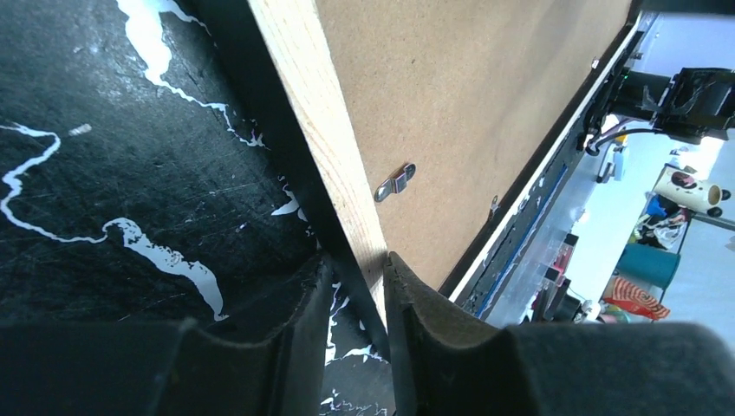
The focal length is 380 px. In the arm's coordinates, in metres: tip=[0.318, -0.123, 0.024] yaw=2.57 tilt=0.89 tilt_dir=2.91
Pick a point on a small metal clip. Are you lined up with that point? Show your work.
Small metal clip: at (393, 185)
Where the gripper would land if lowered straight down: (354, 256)
Offset right in the picture: about 0.026 m
Offset up in the picture: about 0.020 m
Picture right, in the arm's axes = (cos(yaw), sin(yaw)) = (cos(2.57), sin(2.57)) = (-0.841, 0.541)
Picture up, in the arm's axes = (-sin(yaw), cos(yaw)) = (-0.541, -0.841)
Move = offset right * picture right + offset up * picture up = 0.026 * (-0.841, 0.541) + 0.020 * (-0.541, -0.841) = (-0.033, -0.003) m
Goal = tip + move = (0.318, -0.123) + (-0.033, -0.003) = (0.285, -0.126) m
Distance to move = sqrt((-0.033)^2 + (-0.003)^2) = 0.033 m
Lined up (within 0.02 m)? 0.033 >= 0.02, so no
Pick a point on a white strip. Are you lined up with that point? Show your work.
White strip: at (485, 247)
Where the gripper would land if lowered straight down: (354, 256)
Offset right in the picture: about 0.133 m
Offset up in the picture: about -0.077 m (as if seen from straight overhead; perspective puts the point's pixel above the landing spot)
Picture right, in the arm's axes = (cos(yaw), sin(yaw)) = (cos(2.57), sin(2.57)) = (-0.841, 0.541)
Picture up, in the arm's axes = (-sin(yaw), cos(yaw)) = (-0.541, -0.841)
Move = offset right * picture right + offset up * picture up = 0.133 * (-0.841, 0.541) + (-0.077) * (-0.541, -0.841) = (-0.070, 0.137) m
Goal = tip + move = (0.318, -0.123) + (-0.070, 0.137) = (0.248, 0.014) m
Distance to move = sqrt((-0.070)^2 + 0.137^2) = 0.154 m
Lined up (within 0.02 m)? 0.154 >= 0.02, so no
